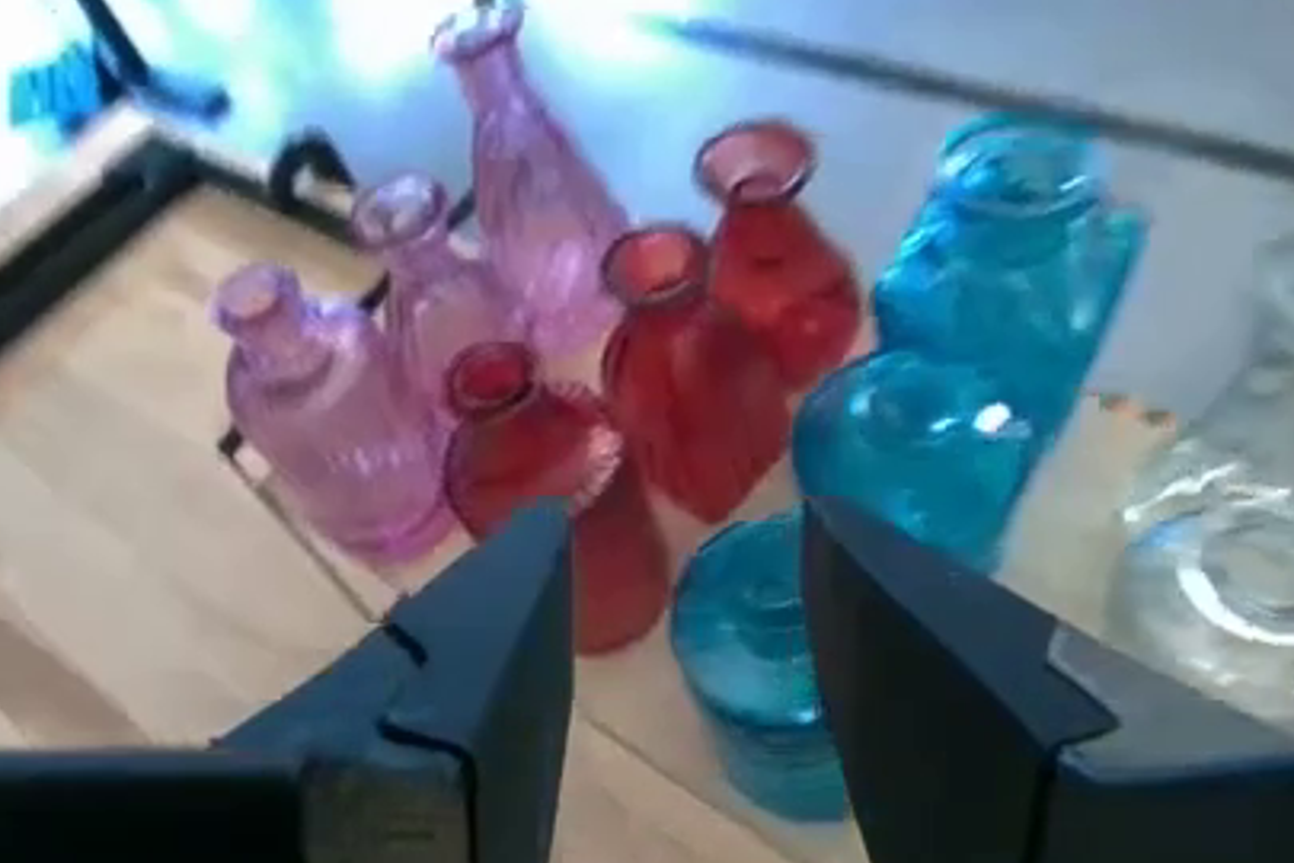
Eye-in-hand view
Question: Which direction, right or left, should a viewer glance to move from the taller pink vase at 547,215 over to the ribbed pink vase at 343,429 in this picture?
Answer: left

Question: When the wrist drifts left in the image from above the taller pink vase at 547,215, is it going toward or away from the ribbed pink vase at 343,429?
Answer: toward

